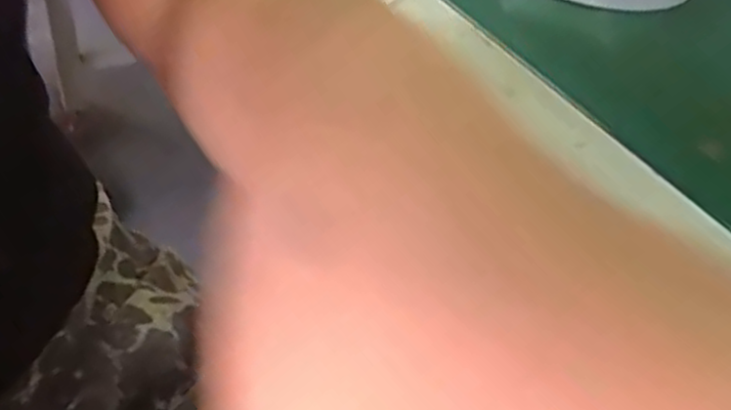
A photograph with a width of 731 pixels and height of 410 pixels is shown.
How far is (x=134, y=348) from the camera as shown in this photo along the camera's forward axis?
344 millimetres

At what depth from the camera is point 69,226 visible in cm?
33.9

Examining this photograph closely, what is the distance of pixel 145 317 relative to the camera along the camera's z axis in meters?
0.365

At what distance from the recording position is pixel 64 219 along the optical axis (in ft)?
1.099

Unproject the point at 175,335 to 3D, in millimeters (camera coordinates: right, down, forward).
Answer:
(-92, 63, 356)

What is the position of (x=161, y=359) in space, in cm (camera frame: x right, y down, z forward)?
(-9.6, 7.2, 34.5)

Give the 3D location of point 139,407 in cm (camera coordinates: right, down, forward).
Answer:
(-10.6, 9.4, 34.2)

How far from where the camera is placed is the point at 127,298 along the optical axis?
0.377 metres

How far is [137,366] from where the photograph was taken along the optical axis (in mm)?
337

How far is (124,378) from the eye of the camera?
0.332 m

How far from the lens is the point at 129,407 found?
0.336 metres

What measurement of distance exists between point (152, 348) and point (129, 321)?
0.90 inches

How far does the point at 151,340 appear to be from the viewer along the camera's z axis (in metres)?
0.352
